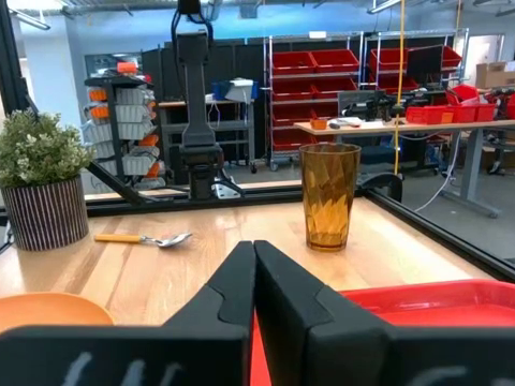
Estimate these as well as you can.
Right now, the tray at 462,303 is 0.393 m from the gripper tips.
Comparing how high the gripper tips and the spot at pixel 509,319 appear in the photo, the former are higher.
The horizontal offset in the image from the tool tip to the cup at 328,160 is 0.149 m to the right.
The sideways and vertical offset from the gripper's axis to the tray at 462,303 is 0.264 m to the right and 0.192 m down.
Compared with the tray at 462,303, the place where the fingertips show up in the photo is higher.
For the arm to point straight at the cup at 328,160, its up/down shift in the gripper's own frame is 0.071 m down.
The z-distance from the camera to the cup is 0.493 m.
